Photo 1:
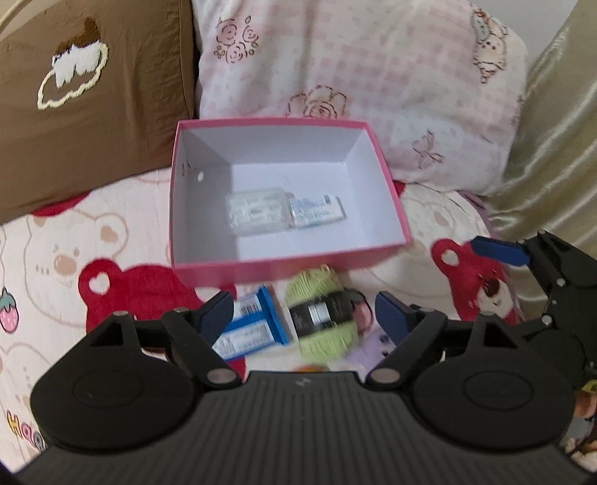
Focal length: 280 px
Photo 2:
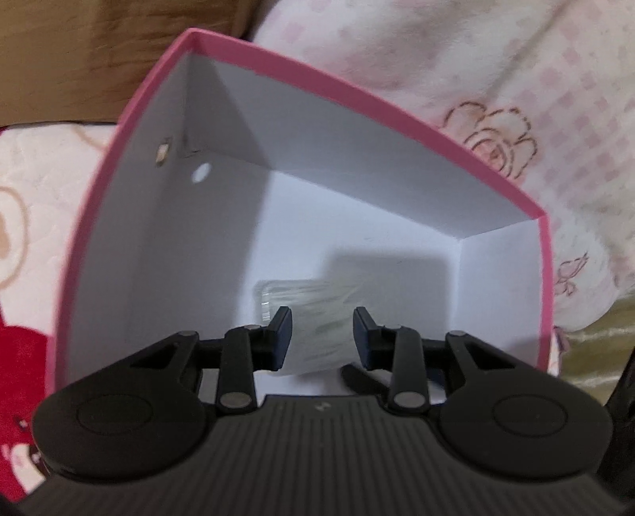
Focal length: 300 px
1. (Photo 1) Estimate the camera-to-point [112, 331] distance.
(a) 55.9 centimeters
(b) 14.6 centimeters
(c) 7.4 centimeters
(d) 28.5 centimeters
c
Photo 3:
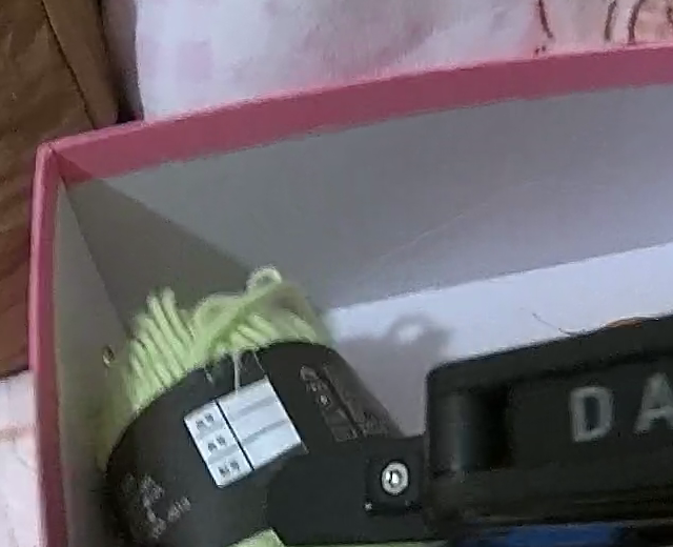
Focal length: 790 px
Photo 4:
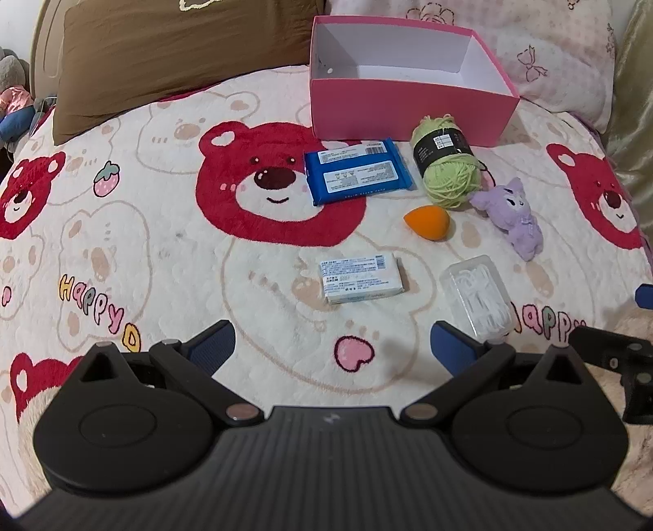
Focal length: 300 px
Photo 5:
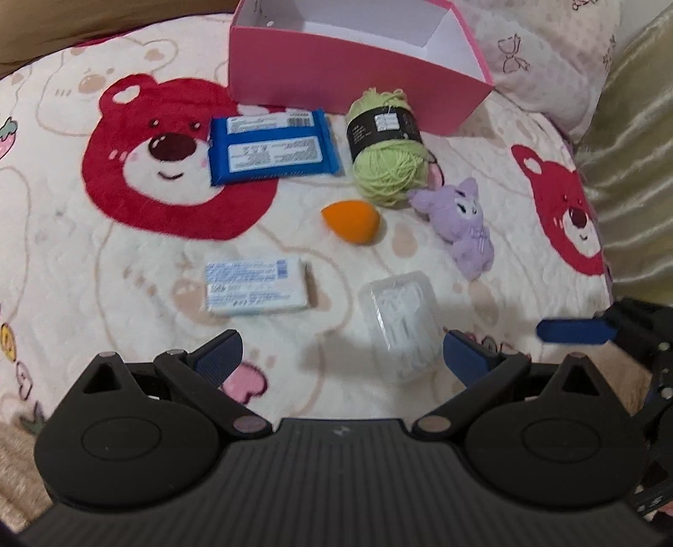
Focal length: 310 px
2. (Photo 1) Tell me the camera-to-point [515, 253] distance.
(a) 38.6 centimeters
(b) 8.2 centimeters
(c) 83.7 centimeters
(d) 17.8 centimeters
d
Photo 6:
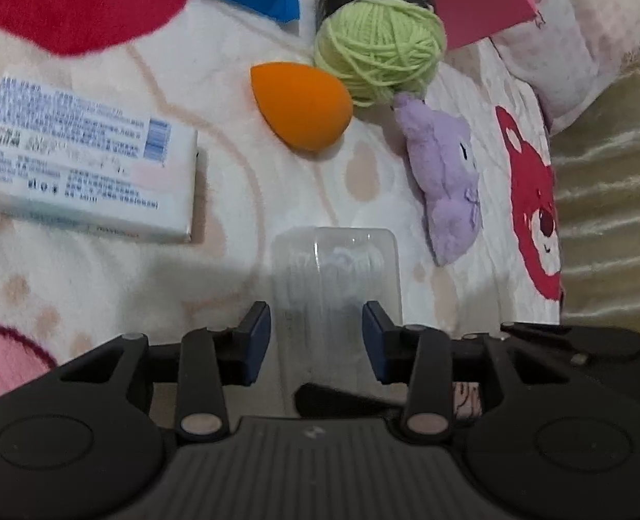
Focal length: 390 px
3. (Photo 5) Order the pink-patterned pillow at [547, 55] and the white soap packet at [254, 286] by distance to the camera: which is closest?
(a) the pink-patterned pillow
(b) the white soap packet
b
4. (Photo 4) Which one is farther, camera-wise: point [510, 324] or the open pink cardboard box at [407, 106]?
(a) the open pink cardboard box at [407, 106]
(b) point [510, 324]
a
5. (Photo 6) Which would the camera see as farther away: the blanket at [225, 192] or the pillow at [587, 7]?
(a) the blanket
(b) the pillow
b
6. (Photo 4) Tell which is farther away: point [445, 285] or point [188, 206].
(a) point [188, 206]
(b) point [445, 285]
a
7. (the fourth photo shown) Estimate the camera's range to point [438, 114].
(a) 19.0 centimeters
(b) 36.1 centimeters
b
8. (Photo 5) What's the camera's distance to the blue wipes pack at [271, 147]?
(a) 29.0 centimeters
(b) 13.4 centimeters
a
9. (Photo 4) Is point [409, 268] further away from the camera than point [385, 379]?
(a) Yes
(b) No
a
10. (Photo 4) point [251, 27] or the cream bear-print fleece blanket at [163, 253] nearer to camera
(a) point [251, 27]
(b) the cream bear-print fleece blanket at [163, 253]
b
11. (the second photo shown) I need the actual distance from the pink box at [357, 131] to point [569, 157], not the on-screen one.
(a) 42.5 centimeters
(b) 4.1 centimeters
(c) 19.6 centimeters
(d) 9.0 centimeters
c
